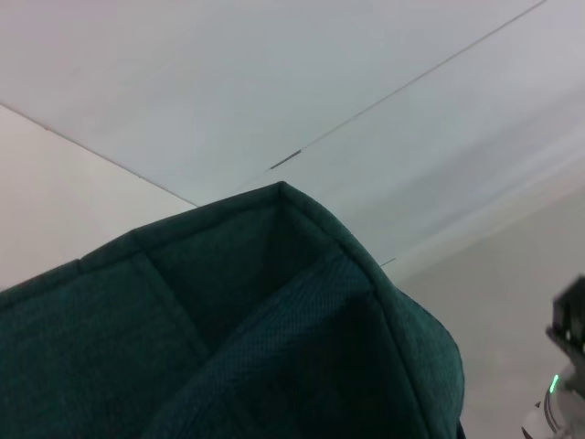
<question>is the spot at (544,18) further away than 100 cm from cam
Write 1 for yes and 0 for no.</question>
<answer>0</answer>
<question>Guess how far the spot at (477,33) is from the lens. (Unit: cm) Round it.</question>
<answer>58 cm</answer>
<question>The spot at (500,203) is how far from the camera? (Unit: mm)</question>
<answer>1252 mm</answer>
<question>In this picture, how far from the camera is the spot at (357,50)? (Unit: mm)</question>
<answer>529 mm</answer>
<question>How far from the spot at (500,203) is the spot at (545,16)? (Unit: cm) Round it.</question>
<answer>70 cm</answer>
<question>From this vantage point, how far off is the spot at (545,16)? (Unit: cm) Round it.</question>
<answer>61 cm</answer>
